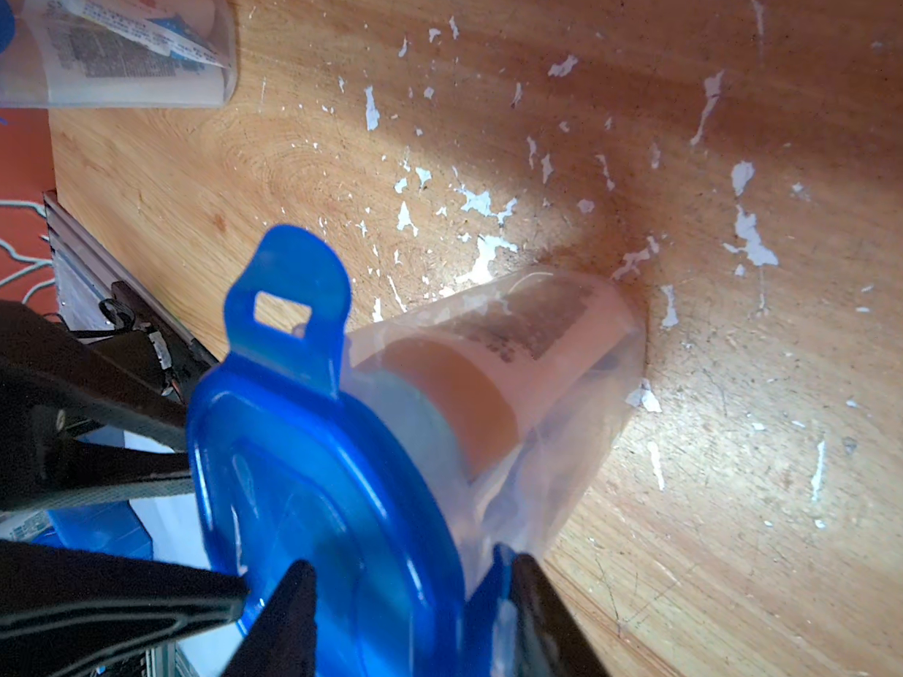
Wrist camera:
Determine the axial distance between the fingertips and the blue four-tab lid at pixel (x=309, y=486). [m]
0.007m
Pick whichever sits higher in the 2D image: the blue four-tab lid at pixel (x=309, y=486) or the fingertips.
the blue four-tab lid at pixel (x=309, y=486)
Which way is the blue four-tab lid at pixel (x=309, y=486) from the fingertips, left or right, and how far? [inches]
left by 0.8in
